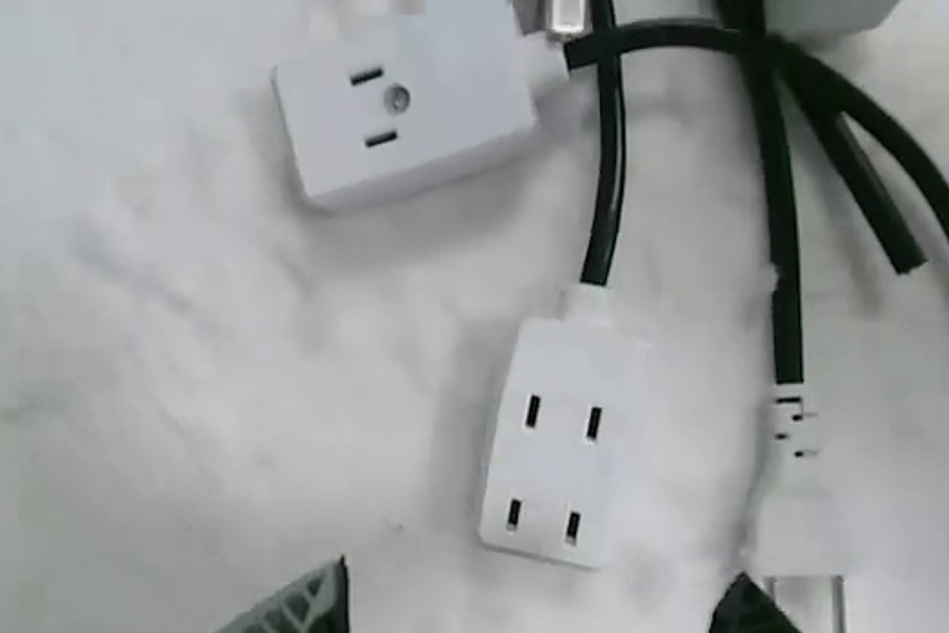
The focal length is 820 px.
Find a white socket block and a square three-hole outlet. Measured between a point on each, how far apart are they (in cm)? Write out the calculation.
White socket block: at (555, 446), depth ≈ 16.5 cm
Square three-hole outlet: at (397, 110), depth ≈ 16.6 cm
Difference in the image plane ≈ 7.5 cm
Depth difference = 16.6 - 16.5 = 0.1 cm
Straight-line distance = √(difference in the image plane² + depth difference²) = √(7.5² + 0.1²) = 7.5 cm
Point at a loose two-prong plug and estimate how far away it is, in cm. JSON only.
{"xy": [800, 535], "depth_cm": 17.0}
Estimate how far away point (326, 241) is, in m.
0.190
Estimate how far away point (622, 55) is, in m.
0.165
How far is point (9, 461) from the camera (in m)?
0.222
